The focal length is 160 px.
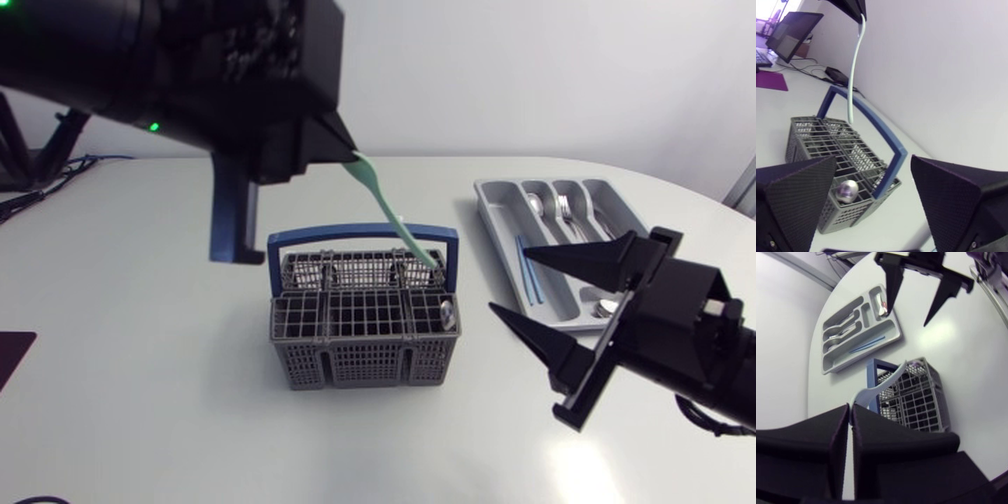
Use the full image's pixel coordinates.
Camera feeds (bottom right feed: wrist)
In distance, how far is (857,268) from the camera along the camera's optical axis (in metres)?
0.748

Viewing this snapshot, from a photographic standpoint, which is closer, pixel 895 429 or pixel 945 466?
pixel 945 466

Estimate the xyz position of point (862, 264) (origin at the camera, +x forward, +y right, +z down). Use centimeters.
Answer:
(73.0, -8.1, -64.3)

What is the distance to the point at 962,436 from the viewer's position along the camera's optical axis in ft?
1.111

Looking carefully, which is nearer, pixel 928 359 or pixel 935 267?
pixel 935 267

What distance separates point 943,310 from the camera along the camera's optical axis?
0.430 meters

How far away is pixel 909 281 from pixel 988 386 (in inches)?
17.94

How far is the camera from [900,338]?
0.504 metres

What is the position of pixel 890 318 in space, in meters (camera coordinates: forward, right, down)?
(0.500, 0.034, -0.196)

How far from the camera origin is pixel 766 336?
2.073ft

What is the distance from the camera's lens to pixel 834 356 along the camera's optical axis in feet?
2.137

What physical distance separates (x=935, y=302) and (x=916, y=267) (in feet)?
0.205

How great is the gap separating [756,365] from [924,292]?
30.32 inches

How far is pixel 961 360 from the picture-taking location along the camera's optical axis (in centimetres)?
38.0

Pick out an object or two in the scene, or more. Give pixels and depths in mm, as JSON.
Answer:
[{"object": "basket", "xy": [915, 395], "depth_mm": 313}]

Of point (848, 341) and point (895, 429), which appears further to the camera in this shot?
point (848, 341)

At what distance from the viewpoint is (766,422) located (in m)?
0.542

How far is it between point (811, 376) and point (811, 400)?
0.423 feet
